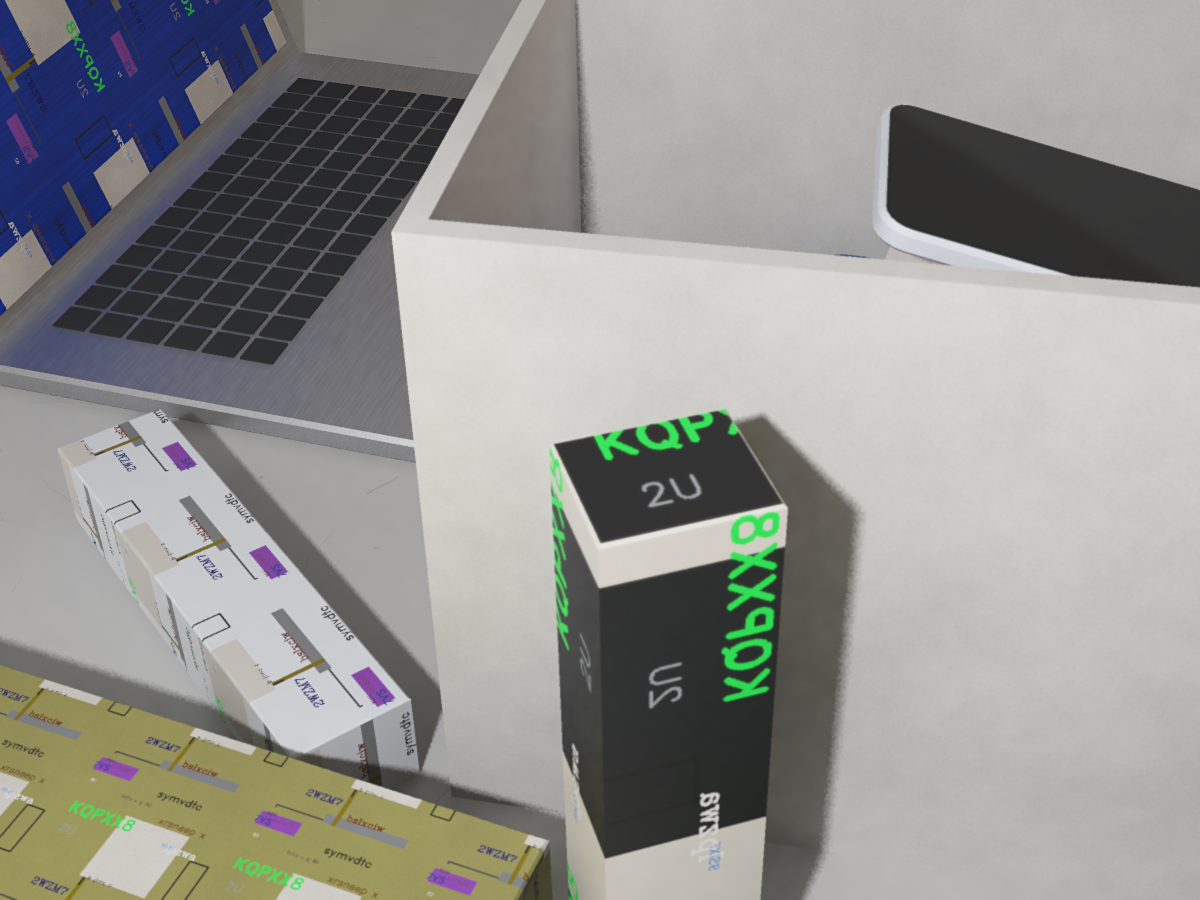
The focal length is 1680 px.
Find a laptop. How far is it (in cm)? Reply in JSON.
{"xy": [209, 216], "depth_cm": 84.7}
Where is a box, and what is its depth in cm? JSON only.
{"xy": [237, 605], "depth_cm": 58.7}
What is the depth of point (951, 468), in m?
0.443
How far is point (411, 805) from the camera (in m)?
0.496
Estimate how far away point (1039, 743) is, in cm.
49.9
